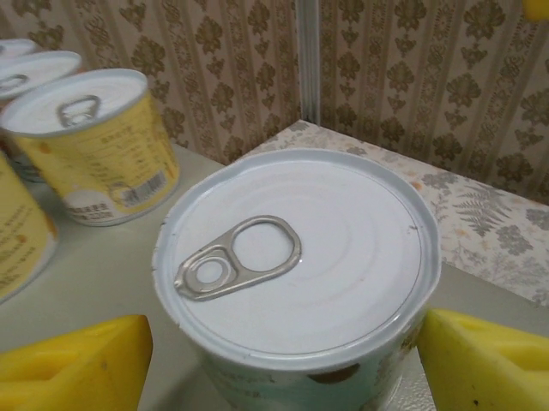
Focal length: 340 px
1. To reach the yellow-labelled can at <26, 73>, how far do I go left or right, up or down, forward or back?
left: 0.170 metres, up: 0.055 metres, forward: 0.167 metres
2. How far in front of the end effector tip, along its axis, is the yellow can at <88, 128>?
approximately 0.086 metres
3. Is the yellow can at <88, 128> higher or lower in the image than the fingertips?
higher
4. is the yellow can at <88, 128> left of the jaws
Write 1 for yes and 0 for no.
1
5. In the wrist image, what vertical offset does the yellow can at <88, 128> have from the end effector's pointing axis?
up: 0.037 metres
